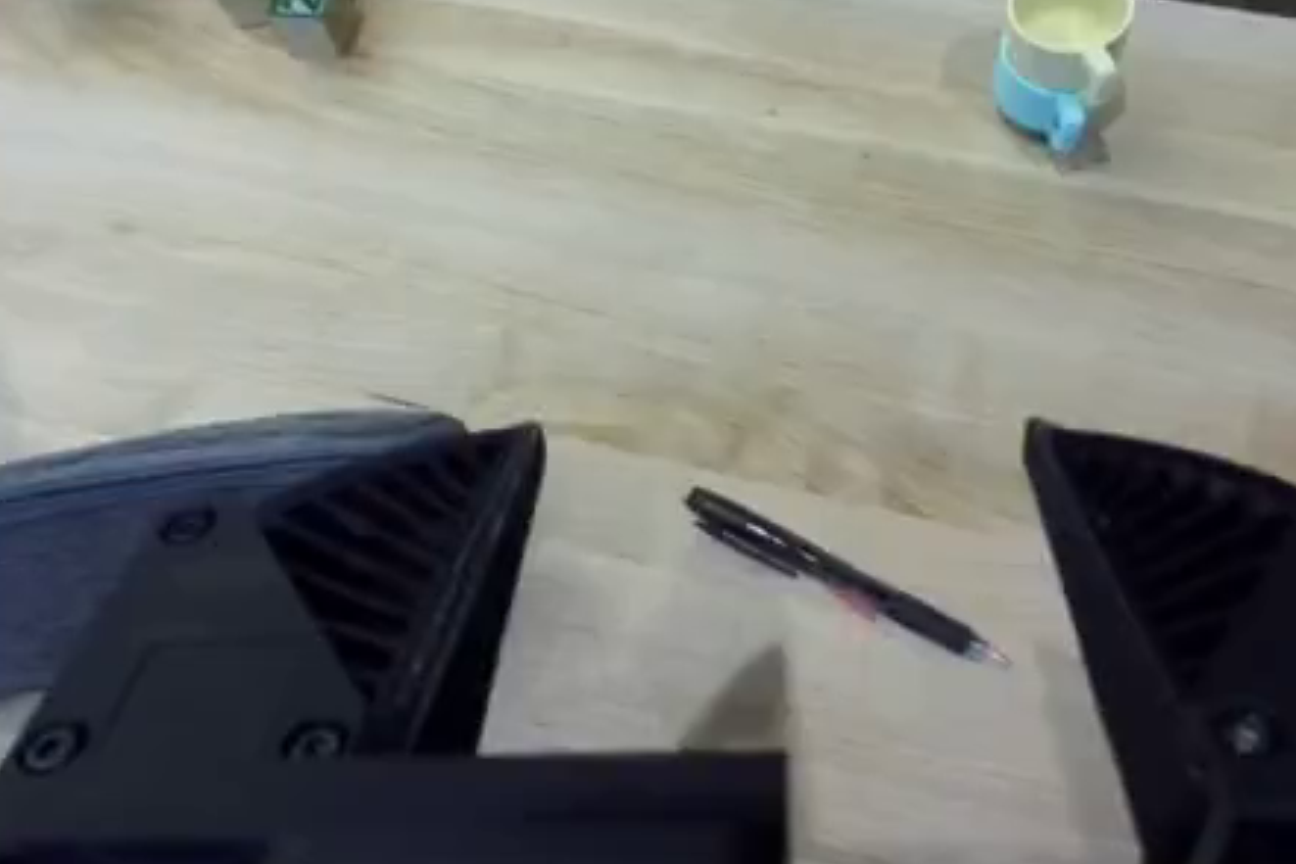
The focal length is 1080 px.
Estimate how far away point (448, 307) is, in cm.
49.7
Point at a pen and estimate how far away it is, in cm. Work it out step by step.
Pixel: (844, 580)
Opposite edges: (686, 500), (992, 663)
Size in pixels = sqrt((992 - 686)**2 + (663 - 500)**2) = 347 px
Physical size ~ 13.8 cm
Depth = focal length * physical size / size in pixels = 1080 * 13.8 / 347 = 43.0 cm
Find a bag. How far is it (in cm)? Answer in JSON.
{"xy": [86, 533], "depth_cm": 37.1}
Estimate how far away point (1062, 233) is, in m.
0.510
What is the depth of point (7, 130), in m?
0.547
